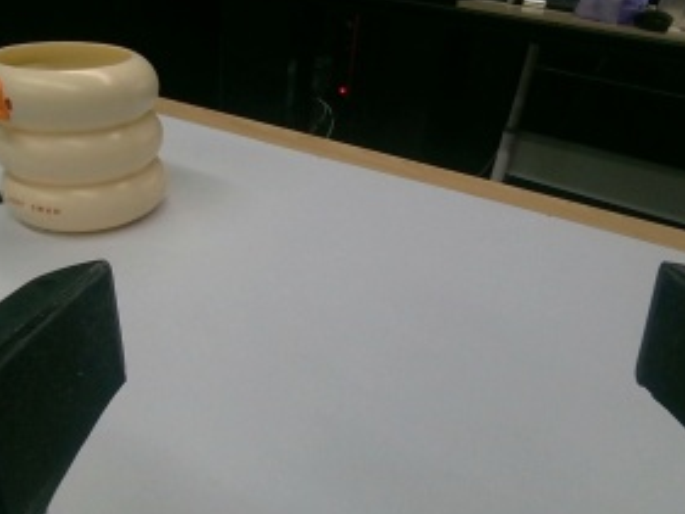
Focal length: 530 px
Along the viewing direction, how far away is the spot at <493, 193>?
47.5 centimeters
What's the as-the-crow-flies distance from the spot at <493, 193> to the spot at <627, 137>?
122.8 centimeters
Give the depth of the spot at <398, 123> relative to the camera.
175.0 centimeters
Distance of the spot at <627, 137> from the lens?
147.6 centimeters
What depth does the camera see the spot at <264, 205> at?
38.0 centimeters
